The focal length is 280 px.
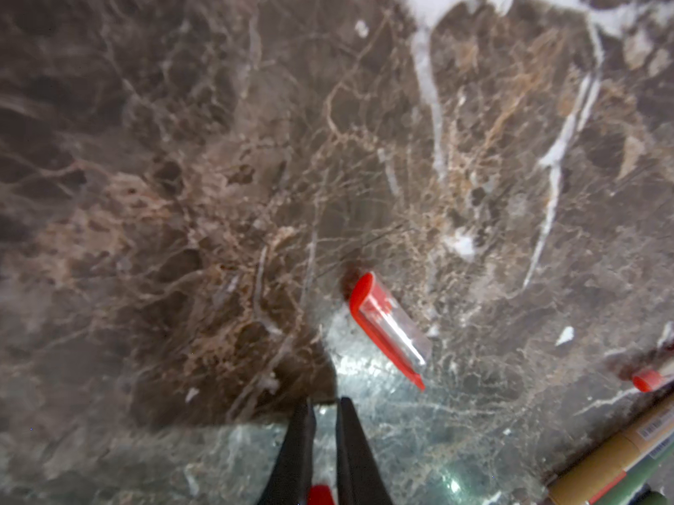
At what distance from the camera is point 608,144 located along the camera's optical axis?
0.110 meters

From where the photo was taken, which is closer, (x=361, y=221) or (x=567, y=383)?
(x=361, y=221)

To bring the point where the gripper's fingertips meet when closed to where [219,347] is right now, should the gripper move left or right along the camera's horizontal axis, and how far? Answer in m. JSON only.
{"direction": "left", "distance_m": 0.028}

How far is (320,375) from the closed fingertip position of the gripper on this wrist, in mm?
12

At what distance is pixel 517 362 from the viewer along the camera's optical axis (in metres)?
0.130

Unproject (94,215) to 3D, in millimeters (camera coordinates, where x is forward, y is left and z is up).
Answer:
(61, 55, 8)

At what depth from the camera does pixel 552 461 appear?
16.9cm

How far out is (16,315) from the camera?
6.1cm

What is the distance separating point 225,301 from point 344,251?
36mm

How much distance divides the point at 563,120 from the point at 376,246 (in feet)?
0.251

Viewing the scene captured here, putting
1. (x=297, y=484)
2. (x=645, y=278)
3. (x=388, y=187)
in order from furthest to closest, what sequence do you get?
(x=645, y=278)
(x=388, y=187)
(x=297, y=484)

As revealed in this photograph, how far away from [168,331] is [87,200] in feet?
0.115

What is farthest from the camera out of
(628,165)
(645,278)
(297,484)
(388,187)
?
(645,278)

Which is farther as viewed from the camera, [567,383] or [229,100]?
[567,383]

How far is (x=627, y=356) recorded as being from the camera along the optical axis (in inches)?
6.36

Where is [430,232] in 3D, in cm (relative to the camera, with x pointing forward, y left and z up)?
(9.4, -3.0, 0.6)

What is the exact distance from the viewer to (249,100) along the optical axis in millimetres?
65

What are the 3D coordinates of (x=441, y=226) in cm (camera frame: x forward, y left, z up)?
(9.5, -3.4, 0.8)

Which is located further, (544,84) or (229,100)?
(544,84)

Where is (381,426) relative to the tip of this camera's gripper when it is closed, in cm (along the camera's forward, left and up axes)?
(1.8, -2.3, -1.3)

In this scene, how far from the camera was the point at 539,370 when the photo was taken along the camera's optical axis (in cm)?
13.7

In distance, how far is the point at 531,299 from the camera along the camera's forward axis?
0.121 m

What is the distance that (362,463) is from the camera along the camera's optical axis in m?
0.065

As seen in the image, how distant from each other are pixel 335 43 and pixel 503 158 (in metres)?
0.064

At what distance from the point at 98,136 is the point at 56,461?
8.2 centimetres

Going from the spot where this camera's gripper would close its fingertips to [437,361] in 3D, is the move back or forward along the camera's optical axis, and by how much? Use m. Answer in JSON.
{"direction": "forward", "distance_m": 0.019}

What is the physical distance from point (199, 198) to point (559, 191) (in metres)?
0.122
